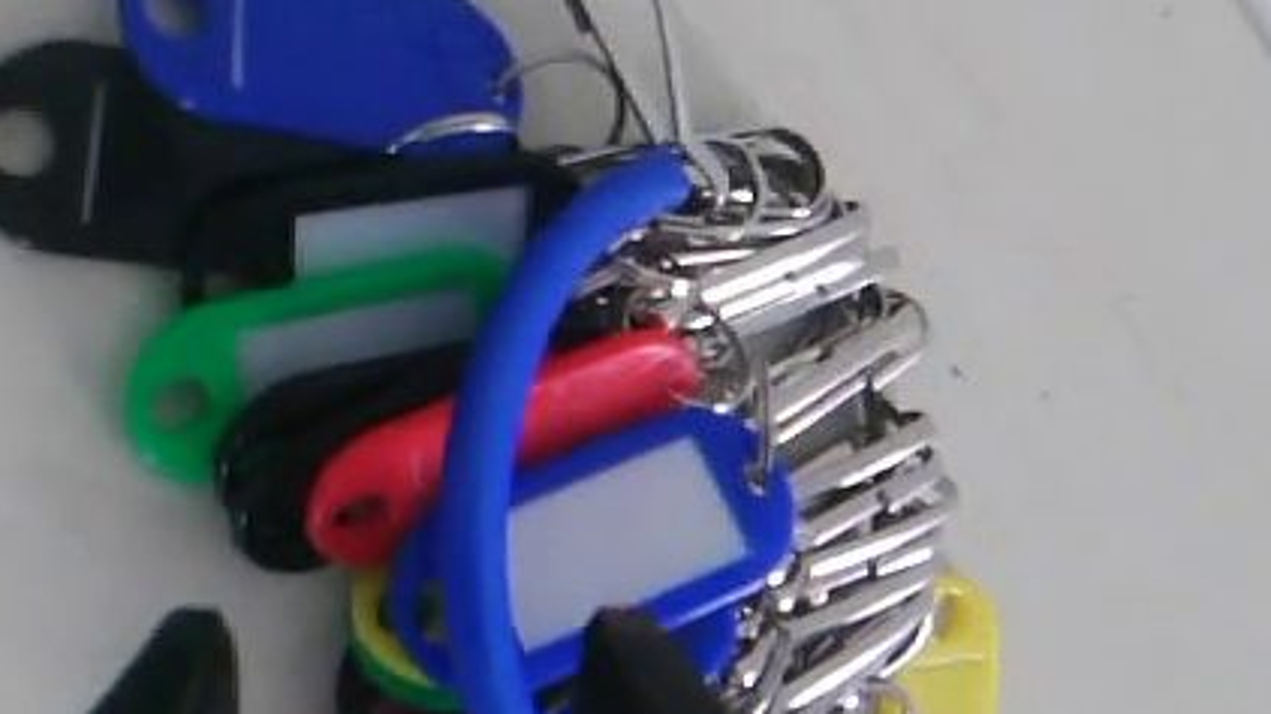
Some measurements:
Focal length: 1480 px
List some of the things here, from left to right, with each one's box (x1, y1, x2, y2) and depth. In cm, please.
1. green key tag: [126, 247, 506, 482]; 15.5 cm
2. black key tag: [181, 151, 578, 301]; 15.5 cm
3. black key tag: [220, 343, 470, 572]; 15.6 cm
4. red key tag: [307, 328, 702, 566]; 16.0 cm
5. yellow key tag: [349, 569, 461, 714]; 16.1 cm
6. blue key tag: [389, 407, 795, 690]; 16.4 cm
7. silver metal clip: [771, 292, 928, 446]; 19.1 cm

